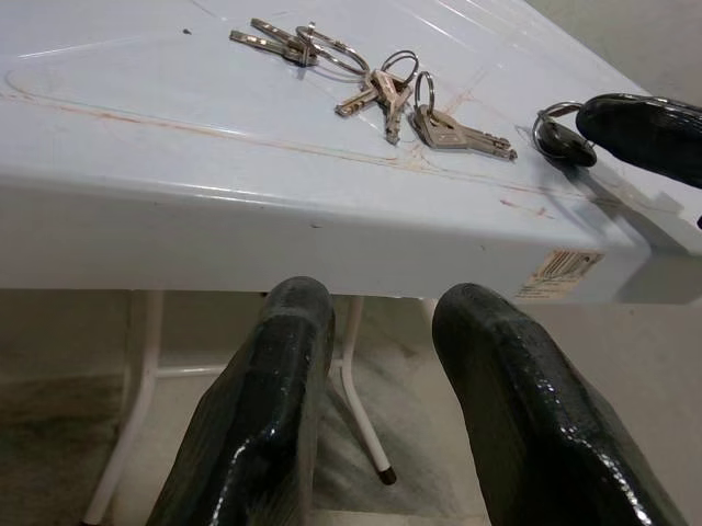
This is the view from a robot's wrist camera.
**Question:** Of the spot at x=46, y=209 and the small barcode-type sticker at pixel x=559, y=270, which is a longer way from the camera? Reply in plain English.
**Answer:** The small barcode-type sticker at pixel x=559, y=270 is the farther one.

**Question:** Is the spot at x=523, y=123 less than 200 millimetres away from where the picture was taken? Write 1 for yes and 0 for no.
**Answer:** 0

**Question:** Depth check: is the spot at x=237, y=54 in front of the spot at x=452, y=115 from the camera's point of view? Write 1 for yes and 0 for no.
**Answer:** 1

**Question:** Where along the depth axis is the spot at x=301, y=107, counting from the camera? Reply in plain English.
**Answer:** 183 millimetres or so.

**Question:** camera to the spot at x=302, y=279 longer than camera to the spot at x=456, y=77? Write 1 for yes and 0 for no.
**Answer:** 0

